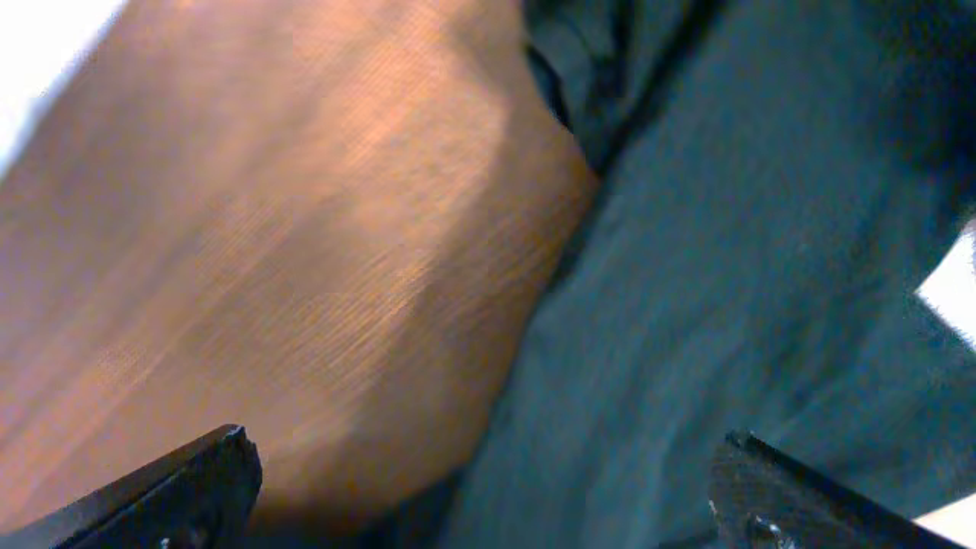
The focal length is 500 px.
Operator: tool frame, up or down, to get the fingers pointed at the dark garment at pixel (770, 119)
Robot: up
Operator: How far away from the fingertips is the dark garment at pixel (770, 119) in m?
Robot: 0.187 m
